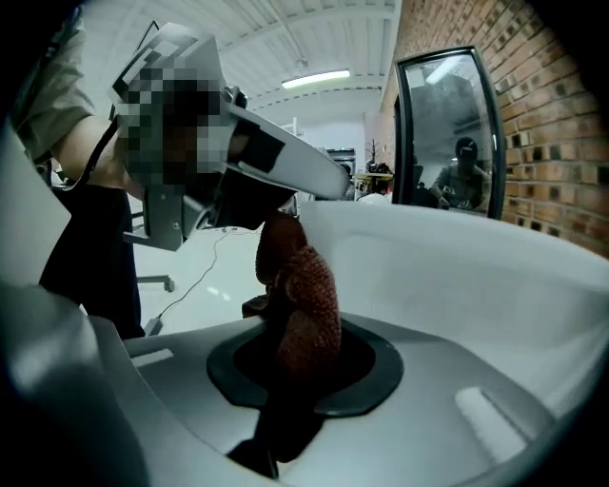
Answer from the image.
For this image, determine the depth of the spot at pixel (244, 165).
6.5 centimeters, roughly.

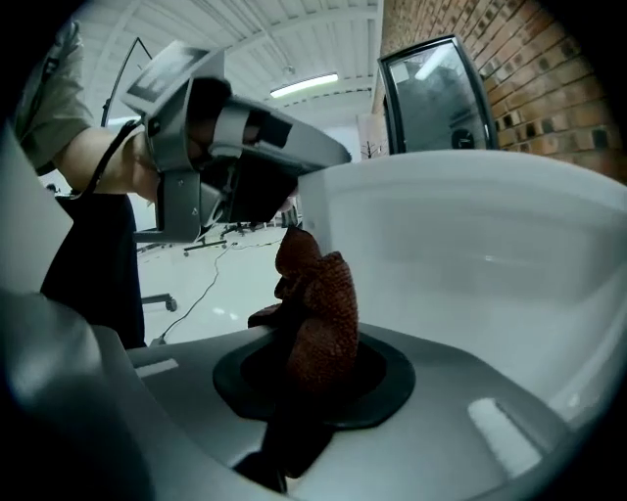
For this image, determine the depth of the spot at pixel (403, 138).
44.1 centimeters, roughly.

